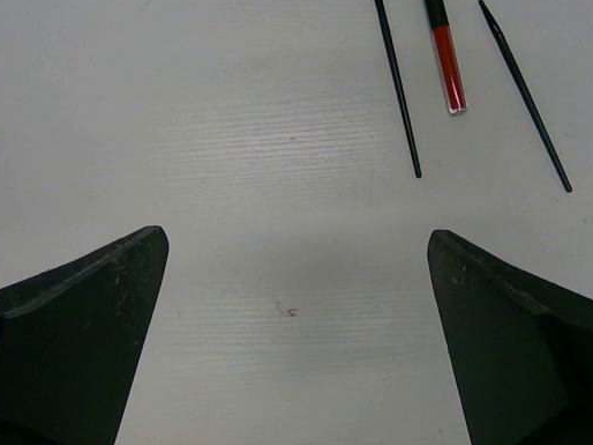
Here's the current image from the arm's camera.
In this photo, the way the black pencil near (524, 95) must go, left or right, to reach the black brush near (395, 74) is left.
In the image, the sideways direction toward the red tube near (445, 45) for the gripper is right.
